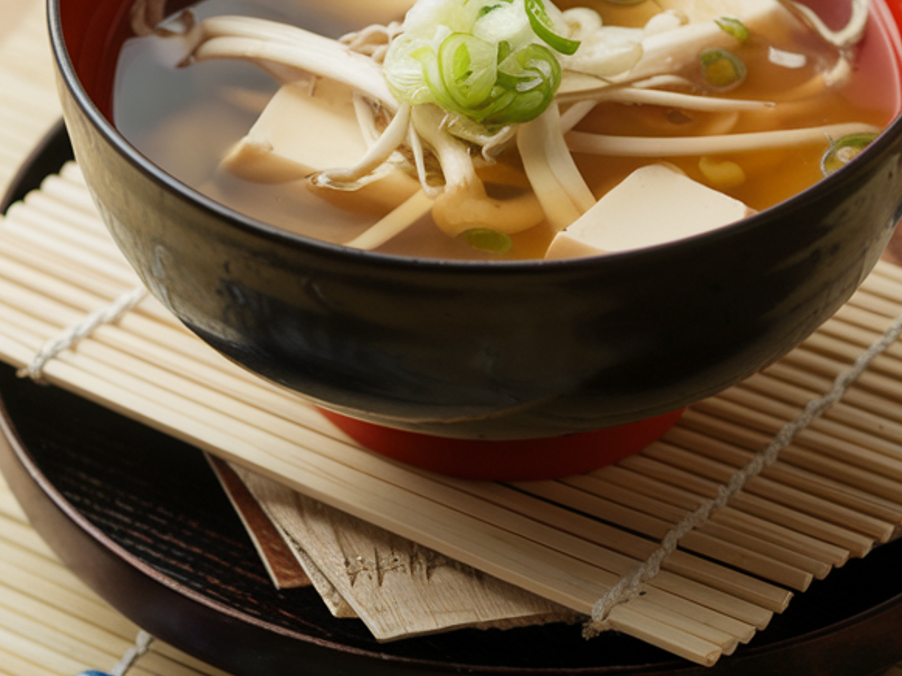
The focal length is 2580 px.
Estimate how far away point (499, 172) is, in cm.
35.2
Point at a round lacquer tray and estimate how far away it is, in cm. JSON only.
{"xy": [541, 669], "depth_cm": 33.5}
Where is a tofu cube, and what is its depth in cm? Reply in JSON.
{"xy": [647, 213], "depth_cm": 33.6}
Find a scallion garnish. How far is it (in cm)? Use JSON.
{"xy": [479, 51], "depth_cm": 33.6}
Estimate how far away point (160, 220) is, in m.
0.312
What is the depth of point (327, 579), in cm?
34.2
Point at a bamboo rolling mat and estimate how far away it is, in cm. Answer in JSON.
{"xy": [571, 517], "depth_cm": 34.9}
